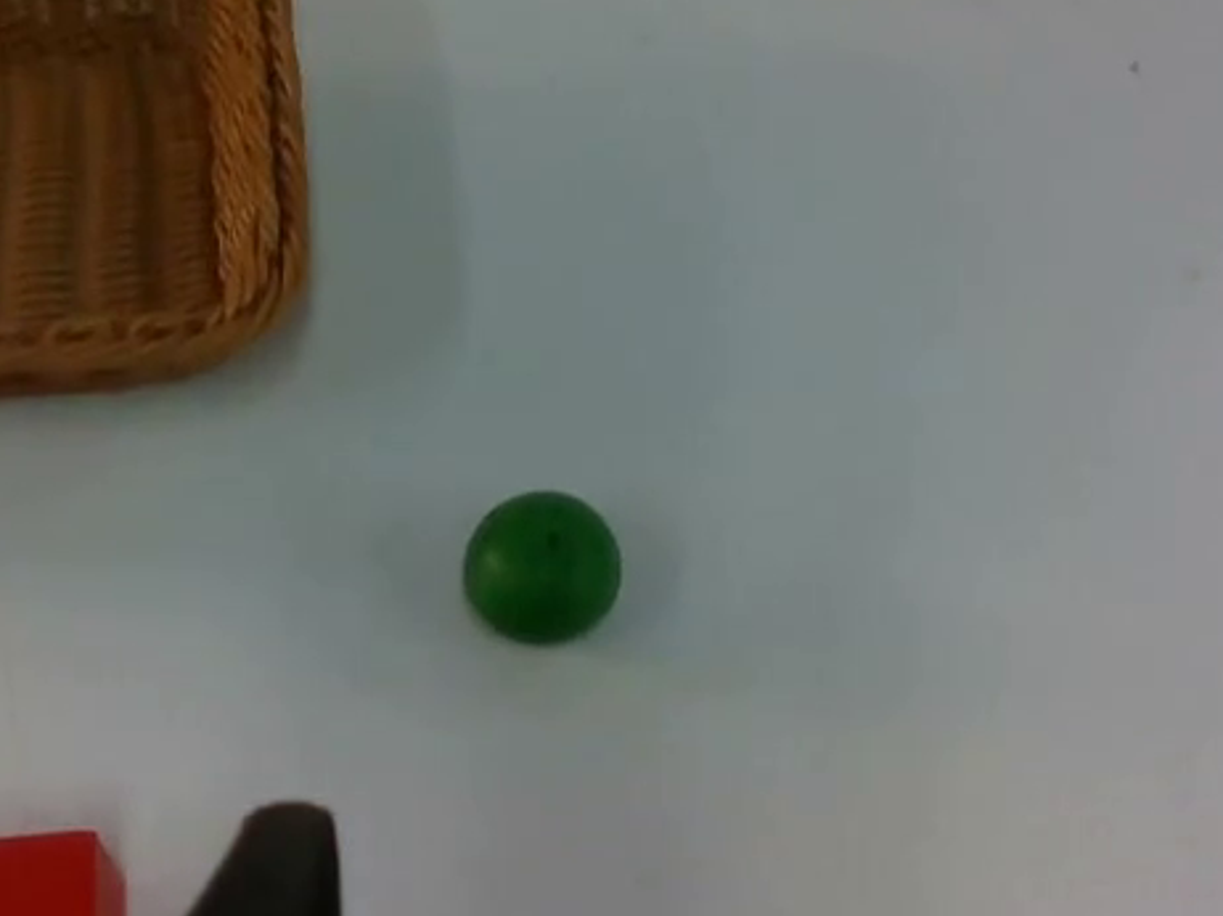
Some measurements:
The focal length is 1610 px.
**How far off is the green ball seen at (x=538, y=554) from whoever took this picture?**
The depth is 17.5 in.

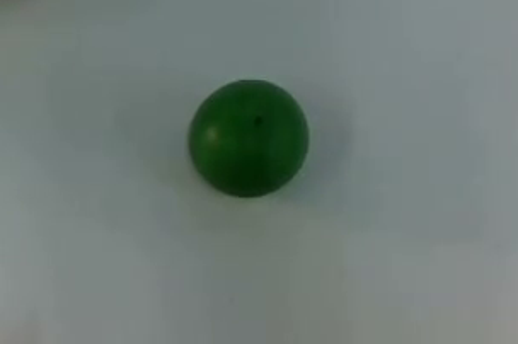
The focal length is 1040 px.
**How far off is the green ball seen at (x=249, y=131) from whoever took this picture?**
The depth is 14.7 in.

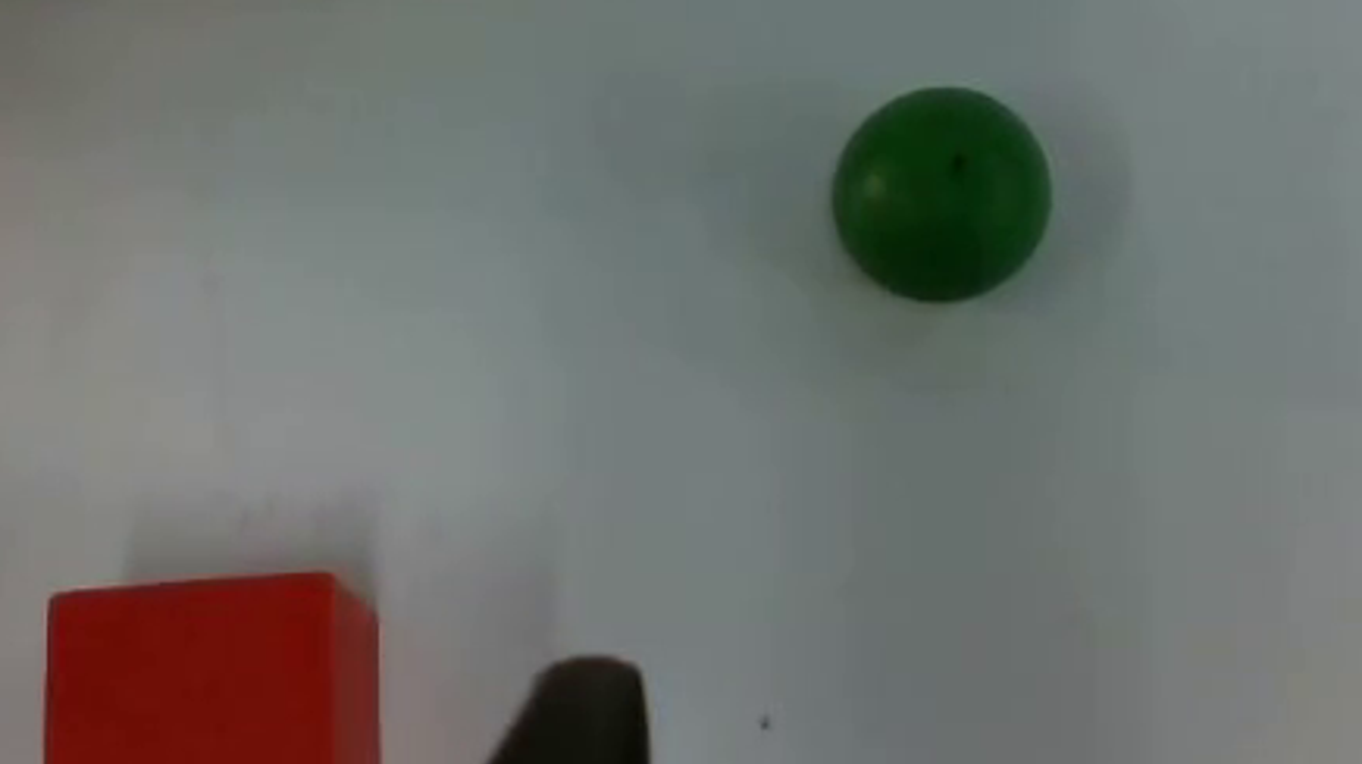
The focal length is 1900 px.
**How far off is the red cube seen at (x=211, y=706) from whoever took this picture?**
The depth is 13.0 in.

